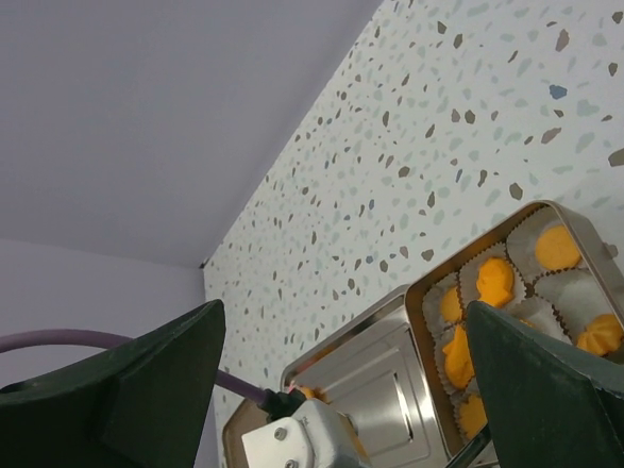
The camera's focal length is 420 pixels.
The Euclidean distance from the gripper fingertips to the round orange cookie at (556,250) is 289 mm.
